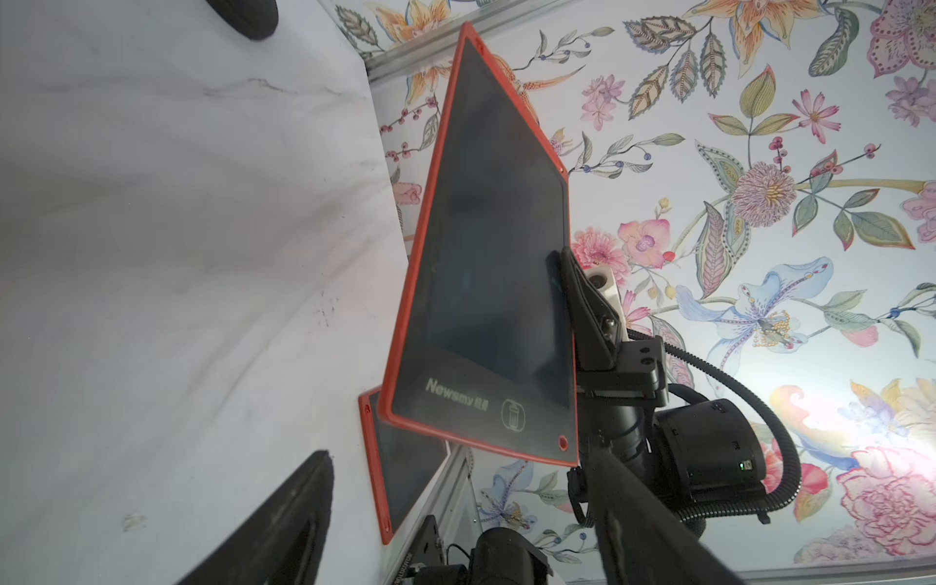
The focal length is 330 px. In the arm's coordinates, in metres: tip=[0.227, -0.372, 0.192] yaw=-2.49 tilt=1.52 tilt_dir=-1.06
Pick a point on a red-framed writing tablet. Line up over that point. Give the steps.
Red-framed writing tablet: pixel (486, 284)
Spot straight below the gripper: (24, 547)
Offset right in the picture ≈ -0.005 m (as if seen from straight overhead; perspective puts the point's pixel right of the landing spot)
Offset up in the picture ≈ 0.076 m
Picture right, in the arm's axes = (cos(yaw), sin(yaw)) = (cos(-2.49), sin(-2.49)) = (-0.795, -0.606)
Picture up, in the arm's axes = (-sin(yaw), cos(yaw)) = (0.606, -0.795)
Move = offset right × picture right + offset up × picture up = -0.005 × (-0.795, -0.606) + 0.076 × (0.606, -0.795) = (0.050, -0.057) m
New position = tip + move = (0.227, -0.372) + (0.050, -0.057) = (0.277, -0.429) m
Distance to move = √(0.050² + (-0.057)²) = 0.076 m
Lined up before moving (within 0.02 m)? 0.076 ≥ 0.02, so no
